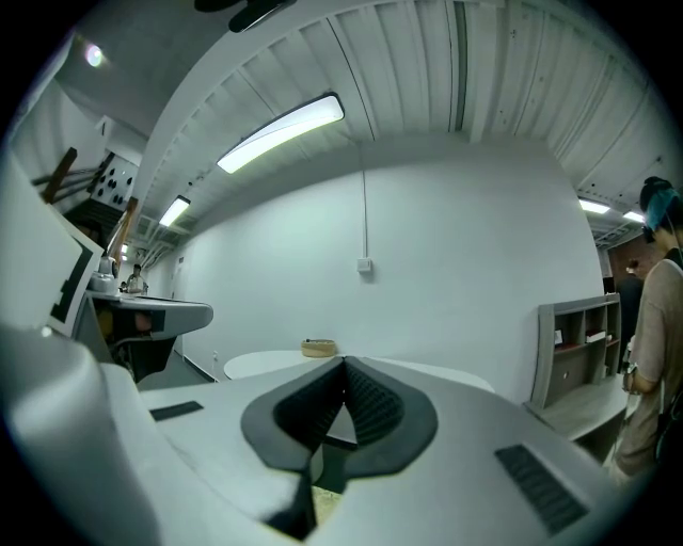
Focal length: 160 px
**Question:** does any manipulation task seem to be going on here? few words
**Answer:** none evident, gripper is empty

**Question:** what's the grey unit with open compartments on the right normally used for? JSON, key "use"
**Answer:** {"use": "storing and displaying items"}

**Question:** Find the distance between the table at (267, 363) and the camera.
**Answer:** 0.79 m.

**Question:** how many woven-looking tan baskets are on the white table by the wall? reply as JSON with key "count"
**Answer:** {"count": 1}

**Question:** The surface at (431, 244) is how far from the camera?
**Answer:** 1.11 m.

**Question:** I want to know how far the surface at (342, 238) is from the camera.
**Answer:** 1.40 m.

